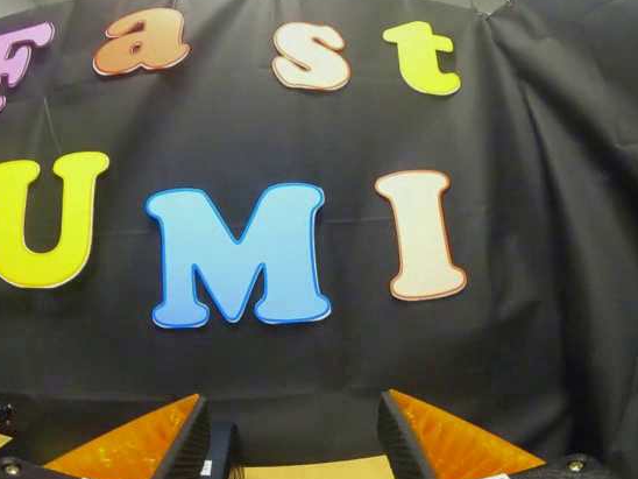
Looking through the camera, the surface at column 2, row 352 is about 54.3 centimetres away.
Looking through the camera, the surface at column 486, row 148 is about 78.6 centimetres away.
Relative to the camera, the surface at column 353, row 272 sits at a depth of 71.0 centimetres.
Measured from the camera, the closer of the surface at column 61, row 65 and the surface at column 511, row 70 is the surface at column 61, row 65.
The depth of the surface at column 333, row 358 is 67.8 centimetres.
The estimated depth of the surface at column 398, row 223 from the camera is 72.8 centimetres.
